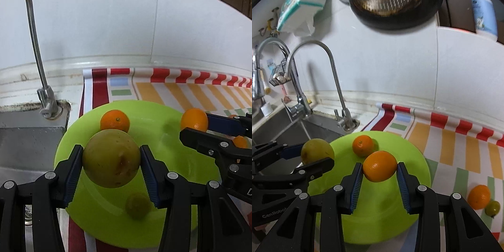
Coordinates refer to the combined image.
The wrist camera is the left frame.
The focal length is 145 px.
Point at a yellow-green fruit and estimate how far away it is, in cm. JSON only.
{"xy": [111, 157], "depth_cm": 9.5}
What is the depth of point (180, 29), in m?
0.269
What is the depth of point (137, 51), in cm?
30.5
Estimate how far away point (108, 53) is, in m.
0.303
